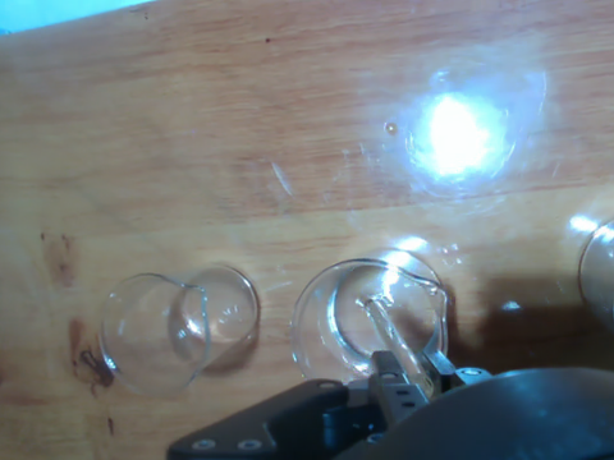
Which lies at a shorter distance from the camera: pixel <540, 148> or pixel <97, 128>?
Pixel <540, 148>
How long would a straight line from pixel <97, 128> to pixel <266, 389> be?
235 mm
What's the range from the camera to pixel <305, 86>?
400 mm
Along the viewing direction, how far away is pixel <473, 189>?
373 mm
